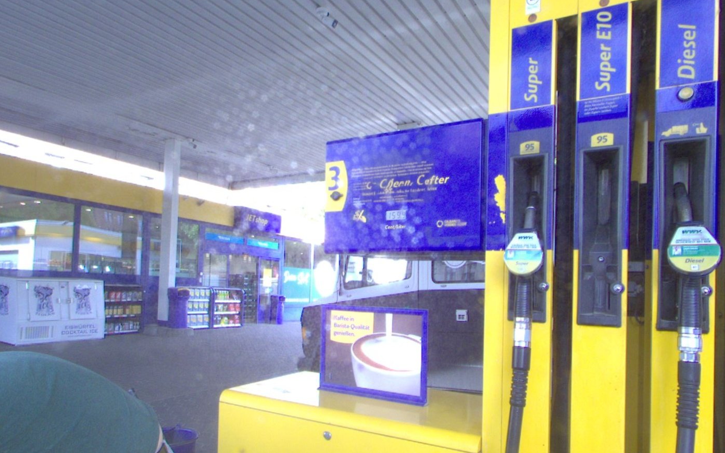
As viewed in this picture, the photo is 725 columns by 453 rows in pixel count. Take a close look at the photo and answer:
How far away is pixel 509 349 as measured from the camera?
5107 millimetres

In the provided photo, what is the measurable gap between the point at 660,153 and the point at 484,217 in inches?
14.7

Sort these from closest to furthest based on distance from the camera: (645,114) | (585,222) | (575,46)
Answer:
(575,46), (645,114), (585,222)

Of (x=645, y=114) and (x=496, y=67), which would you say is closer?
(x=496, y=67)

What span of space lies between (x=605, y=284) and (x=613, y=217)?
8.7 inches

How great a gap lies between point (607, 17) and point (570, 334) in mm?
4200

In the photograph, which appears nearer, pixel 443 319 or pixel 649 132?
pixel 649 132

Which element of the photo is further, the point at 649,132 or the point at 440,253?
the point at 440,253

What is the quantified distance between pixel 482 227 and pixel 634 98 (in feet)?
1.61

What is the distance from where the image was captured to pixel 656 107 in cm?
113

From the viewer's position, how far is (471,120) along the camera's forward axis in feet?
4.29

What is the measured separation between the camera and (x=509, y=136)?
1.20m

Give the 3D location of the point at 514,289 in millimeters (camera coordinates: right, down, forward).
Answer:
(391, 156, 1321)

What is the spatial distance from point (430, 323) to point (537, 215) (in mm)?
4396

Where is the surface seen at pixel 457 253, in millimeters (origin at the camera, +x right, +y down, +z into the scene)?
(277, 78, 1480)

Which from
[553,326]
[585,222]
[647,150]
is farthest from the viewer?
[553,326]

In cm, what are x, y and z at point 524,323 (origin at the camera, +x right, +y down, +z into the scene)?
(159, 92, 506)

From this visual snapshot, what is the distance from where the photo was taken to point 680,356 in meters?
4.44

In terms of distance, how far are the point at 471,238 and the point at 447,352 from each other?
13.9ft

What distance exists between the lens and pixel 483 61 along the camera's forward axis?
48.6 inches

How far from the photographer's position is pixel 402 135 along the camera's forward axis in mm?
1390

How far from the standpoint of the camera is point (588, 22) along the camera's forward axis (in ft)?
3.89

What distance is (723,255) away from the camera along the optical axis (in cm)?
112
